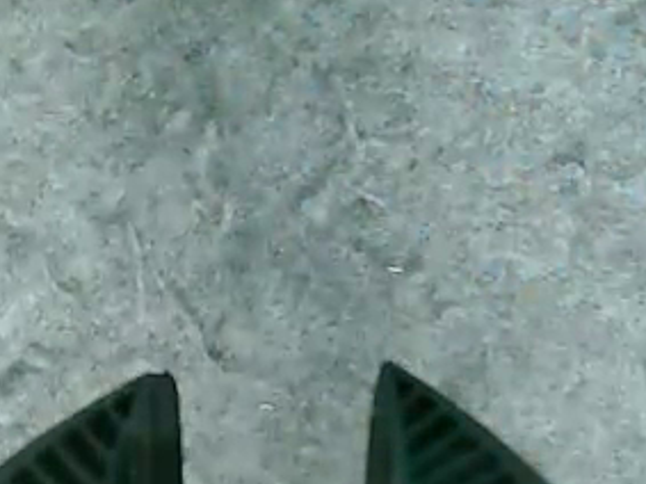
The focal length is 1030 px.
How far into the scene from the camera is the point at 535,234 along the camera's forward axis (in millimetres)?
259

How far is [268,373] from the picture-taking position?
262 mm

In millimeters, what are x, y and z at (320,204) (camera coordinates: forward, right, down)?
(257, -1, -9)

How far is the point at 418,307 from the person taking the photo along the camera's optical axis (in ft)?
0.855

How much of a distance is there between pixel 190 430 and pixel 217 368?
0.018 metres

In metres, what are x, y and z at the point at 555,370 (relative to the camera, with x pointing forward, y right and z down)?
(0.264, 0.058, 0.032)

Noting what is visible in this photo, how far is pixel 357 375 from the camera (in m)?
0.263

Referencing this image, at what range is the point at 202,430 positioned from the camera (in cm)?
26.4

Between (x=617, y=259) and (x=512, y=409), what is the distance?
0.046m

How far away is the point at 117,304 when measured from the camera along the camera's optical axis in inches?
10.21

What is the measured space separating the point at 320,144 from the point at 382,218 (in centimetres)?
2.4

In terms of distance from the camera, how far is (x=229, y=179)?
0.255 metres

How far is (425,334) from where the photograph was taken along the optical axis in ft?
0.858

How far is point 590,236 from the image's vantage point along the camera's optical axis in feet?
0.849

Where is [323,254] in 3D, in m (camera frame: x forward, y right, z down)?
(0.258, 0.000, 0.003)

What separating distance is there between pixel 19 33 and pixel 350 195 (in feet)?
0.299

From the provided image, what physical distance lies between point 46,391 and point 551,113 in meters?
0.145
